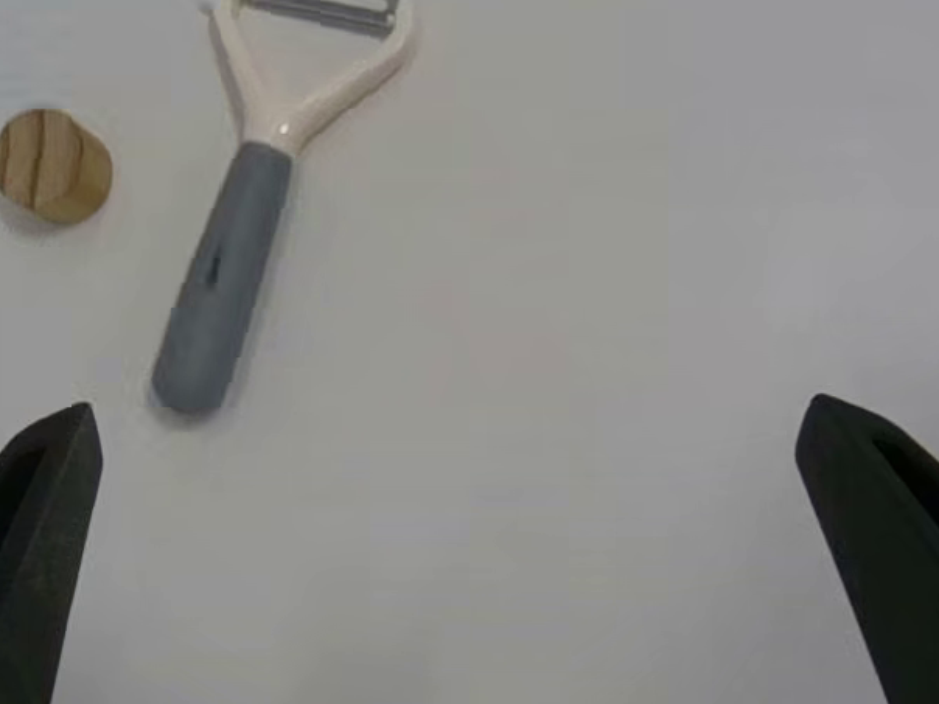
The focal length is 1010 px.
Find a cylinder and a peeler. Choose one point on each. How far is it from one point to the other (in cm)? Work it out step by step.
Cylinder: pixel (52, 167), depth: about 31.4 cm
Peeler: pixel (263, 176), depth: about 30.5 cm
Gap in the image plane: about 6.8 cm
Depth gap = 31.4 - 30.5 = 0.9 cm
Distance = sqrt(gap in the image plane^2 + depth gap^2) = sqrt(6.8^2 + 0.9^2) = 6.9 cm
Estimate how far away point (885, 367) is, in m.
0.286
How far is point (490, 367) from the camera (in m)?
0.308
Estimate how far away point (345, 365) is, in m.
0.317
